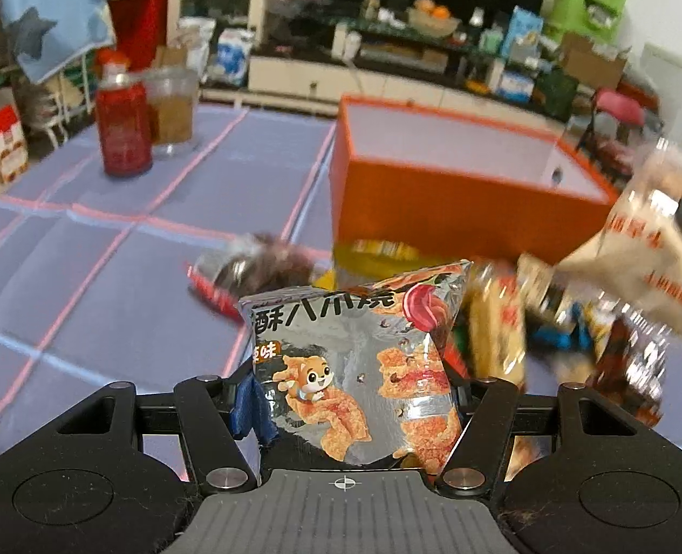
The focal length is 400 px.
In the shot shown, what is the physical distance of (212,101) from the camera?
61.59 inches

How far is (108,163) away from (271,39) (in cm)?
146.4

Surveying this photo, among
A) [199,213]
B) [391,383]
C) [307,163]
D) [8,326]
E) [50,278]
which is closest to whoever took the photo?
[391,383]

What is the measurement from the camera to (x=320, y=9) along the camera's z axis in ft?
4.77

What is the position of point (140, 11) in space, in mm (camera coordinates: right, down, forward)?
(-901, -1165, 1330)

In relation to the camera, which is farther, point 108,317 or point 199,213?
point 199,213

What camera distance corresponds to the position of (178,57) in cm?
142.2

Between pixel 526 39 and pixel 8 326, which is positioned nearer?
pixel 8 326

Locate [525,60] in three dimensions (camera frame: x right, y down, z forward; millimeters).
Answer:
(766, -900, 1370)

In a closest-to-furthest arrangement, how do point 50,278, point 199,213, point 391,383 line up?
point 391,383 → point 50,278 → point 199,213

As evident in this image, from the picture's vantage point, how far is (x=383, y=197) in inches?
12.52

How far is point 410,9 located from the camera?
1385 millimetres

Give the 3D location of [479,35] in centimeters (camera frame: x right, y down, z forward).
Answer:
(58.3, -101.6, 140.6)

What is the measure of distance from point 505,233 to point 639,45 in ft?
7.49

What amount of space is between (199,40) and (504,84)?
131.1cm

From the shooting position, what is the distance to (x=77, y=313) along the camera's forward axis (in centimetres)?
25.8

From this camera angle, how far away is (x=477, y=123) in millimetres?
426

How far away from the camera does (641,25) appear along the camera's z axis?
1.42 meters

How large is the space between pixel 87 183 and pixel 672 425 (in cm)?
64.4

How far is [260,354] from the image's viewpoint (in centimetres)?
11.5

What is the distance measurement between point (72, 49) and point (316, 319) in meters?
1.37

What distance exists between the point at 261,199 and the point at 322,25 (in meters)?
1.50

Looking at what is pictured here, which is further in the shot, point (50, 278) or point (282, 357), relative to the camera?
point (50, 278)
